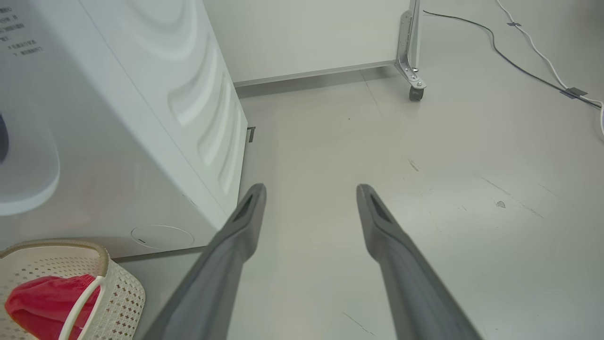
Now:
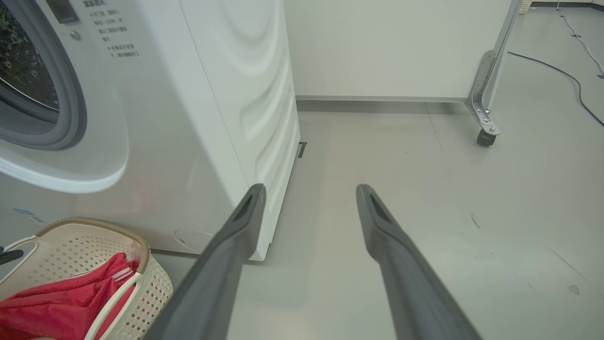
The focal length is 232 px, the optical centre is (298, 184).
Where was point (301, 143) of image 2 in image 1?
[249, 128]
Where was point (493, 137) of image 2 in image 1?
[421, 91]
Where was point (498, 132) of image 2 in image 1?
[424, 86]
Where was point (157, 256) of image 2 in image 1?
[121, 266]
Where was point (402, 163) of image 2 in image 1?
[347, 130]
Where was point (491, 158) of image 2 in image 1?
[423, 111]
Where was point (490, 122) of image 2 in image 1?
[417, 78]
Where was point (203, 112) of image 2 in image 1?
[125, 100]
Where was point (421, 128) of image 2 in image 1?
[360, 94]
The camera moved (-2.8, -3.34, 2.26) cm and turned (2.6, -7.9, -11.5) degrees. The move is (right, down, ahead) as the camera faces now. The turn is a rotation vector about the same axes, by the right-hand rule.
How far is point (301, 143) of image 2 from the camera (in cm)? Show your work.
Same point in image 1: (249, 128)
Lens distortion: small
Corrected for the turn = (249, 128) rotated by (-2.6, 7.9, 11.5) degrees = (293, 135)
Parallax in x = 293 - 301 = -8 px, too small to triangulate
Estimated depth: about 77.8 cm
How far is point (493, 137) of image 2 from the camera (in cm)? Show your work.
Same point in image 1: (421, 91)
Lens distortion: too large to triangulate
Estimated depth: about 64.8 cm
